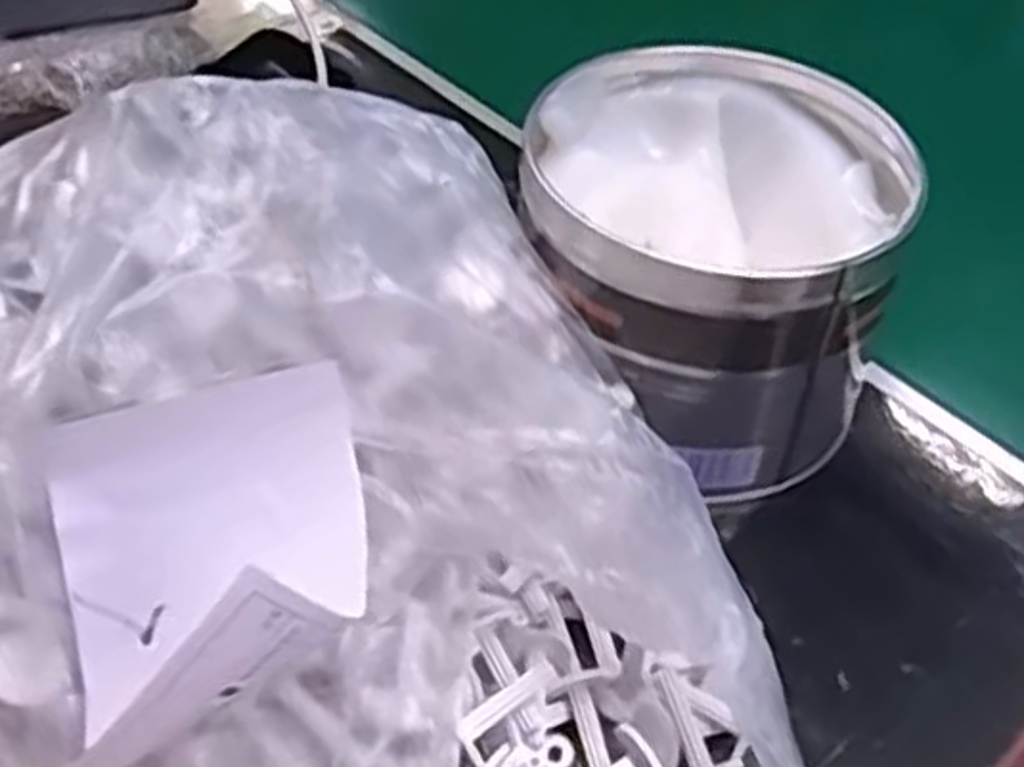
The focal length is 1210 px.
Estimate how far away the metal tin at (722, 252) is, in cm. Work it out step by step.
Edge pixels: (716, 45), (719, 518)
Actual size ≈ 16.5 cm
Apparent size = sqrt((719 - 716)^2 + (518 - 45)^2) = 473 px
Distance from the camera = focal length * actual size / apparent size = 1210 * 16.5 / 473 = 42.2 cm
